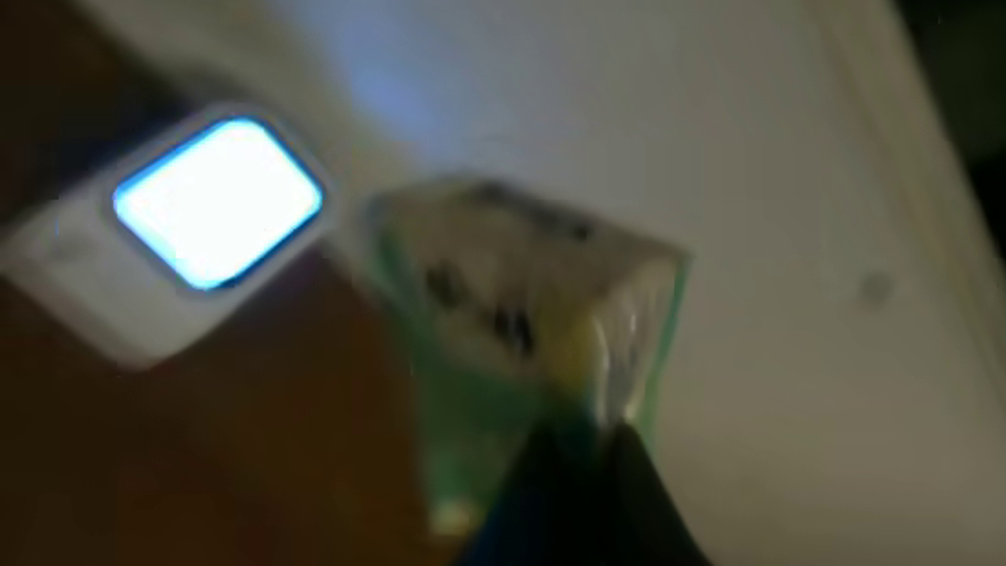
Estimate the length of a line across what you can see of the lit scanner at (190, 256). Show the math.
Real size ≈ 9.7 cm
Edge pixels: (118, 160), (232, 311)
Apparent size = √((232 - 118)² + (311 - 160)²) = 189 px
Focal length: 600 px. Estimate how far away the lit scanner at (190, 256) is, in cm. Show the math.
Depth = focal length · real size / apparent size = 600 · 9.7 / 189 = 30.8 cm
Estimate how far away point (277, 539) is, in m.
0.362
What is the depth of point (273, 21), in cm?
35.9
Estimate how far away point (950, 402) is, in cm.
37.2
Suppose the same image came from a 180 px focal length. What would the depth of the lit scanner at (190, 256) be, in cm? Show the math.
Depth = focal length · real size / apparent size = 180 · 9.7 / 189 = 9.2 cm
